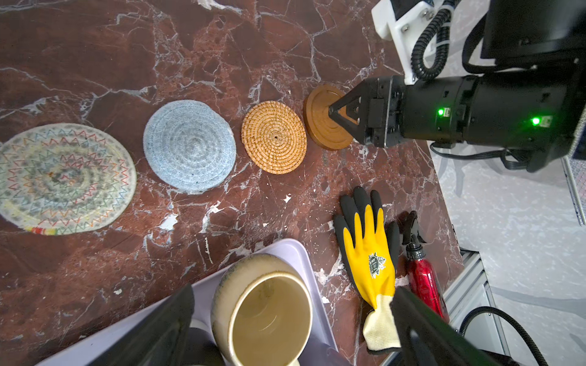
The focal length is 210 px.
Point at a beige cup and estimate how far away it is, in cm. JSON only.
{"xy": [261, 304], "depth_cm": 26.1}
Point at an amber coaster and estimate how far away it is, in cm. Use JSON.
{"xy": [273, 131], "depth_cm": 31.3}
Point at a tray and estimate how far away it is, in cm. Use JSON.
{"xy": [287, 249], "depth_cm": 30.0}
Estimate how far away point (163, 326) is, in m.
0.07
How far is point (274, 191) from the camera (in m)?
0.31
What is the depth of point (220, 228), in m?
0.27
